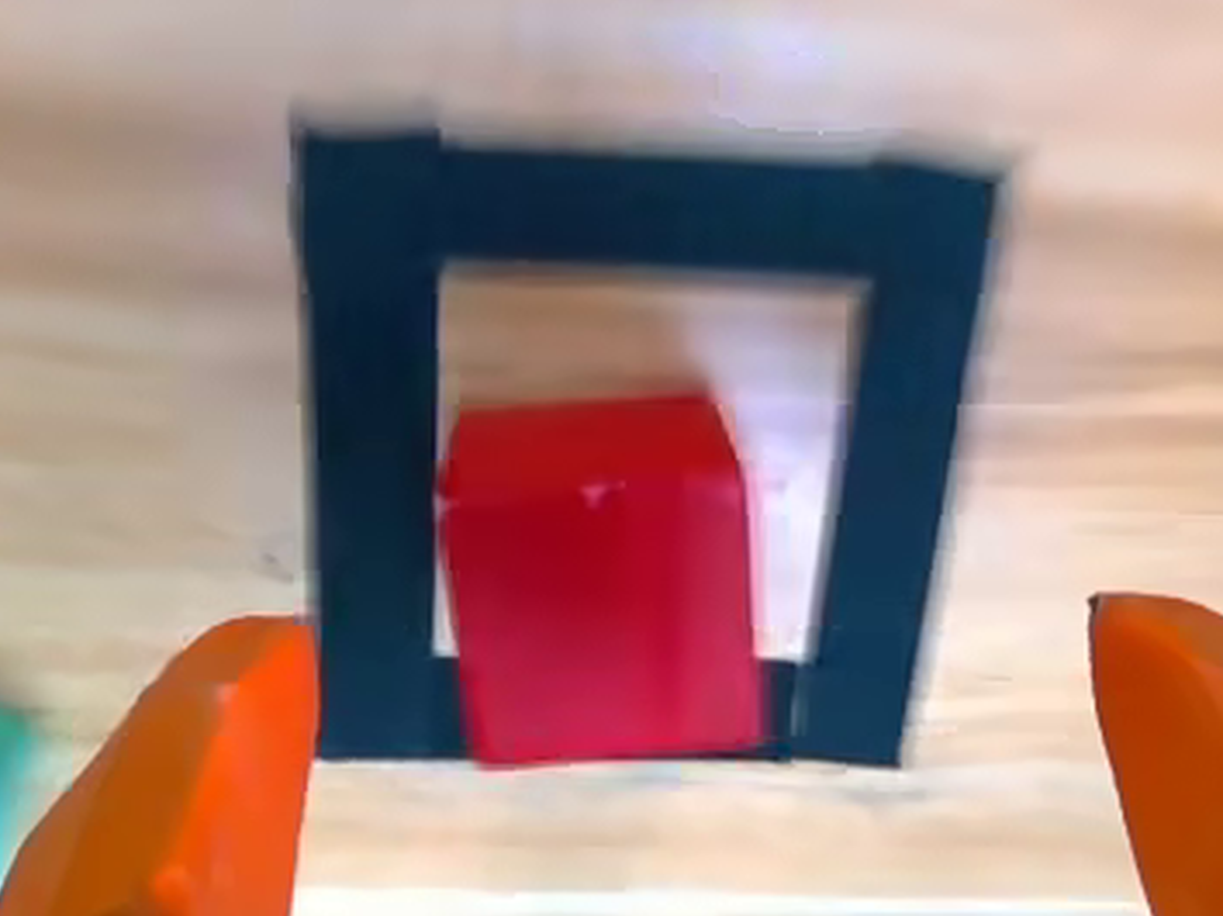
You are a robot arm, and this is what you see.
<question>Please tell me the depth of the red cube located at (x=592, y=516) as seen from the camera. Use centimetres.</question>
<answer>The depth is 17.4cm.</answer>
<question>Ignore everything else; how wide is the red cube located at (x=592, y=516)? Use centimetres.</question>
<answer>My estimate is 3.9cm.</answer>
